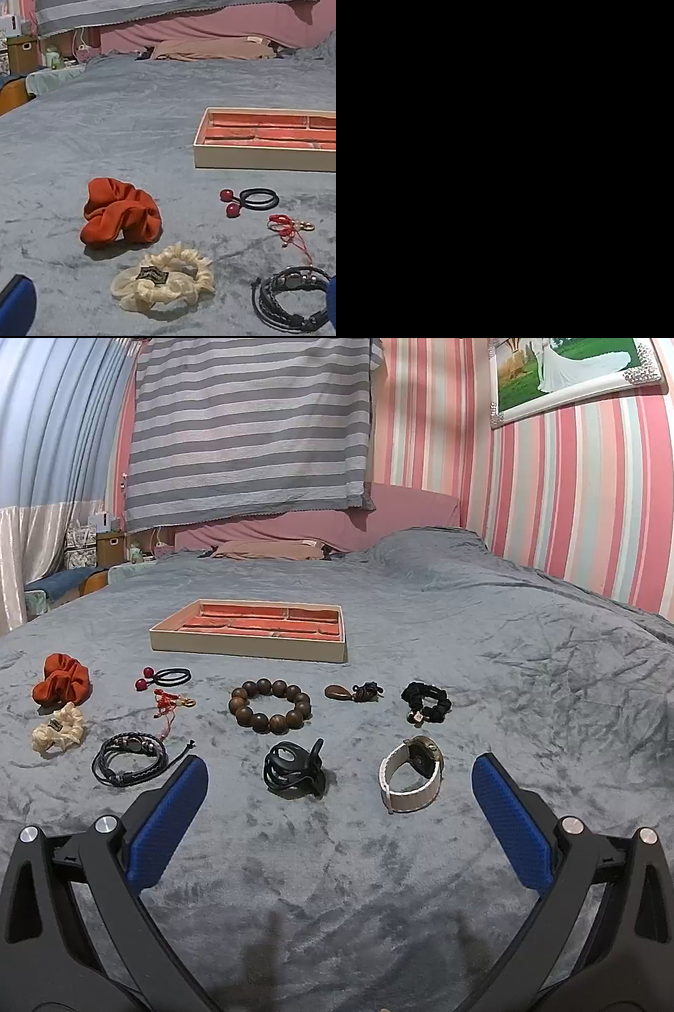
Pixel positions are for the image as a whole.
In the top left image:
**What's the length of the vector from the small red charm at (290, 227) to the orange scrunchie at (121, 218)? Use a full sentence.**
The small red charm at (290, 227) and the orange scrunchie at (121, 218) sit about 17.5 centimetres from each other.

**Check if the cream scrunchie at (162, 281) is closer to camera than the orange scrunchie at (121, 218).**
yes

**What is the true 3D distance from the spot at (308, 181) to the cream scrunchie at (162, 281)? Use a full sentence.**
The 3D distance between the spot at (308, 181) and the cream scrunchie at (162, 281) comes to 27.6 centimetres.

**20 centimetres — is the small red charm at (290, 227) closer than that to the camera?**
no

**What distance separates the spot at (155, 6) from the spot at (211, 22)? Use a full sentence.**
Measured in 3D, the distance from the spot at (155, 6) to the spot at (211, 22) is 35.0 centimetres.

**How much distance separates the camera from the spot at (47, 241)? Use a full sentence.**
The spot at (47, 241) lies at roughly 36.7 centimetres from the camera.

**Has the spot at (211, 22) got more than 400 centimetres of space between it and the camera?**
no

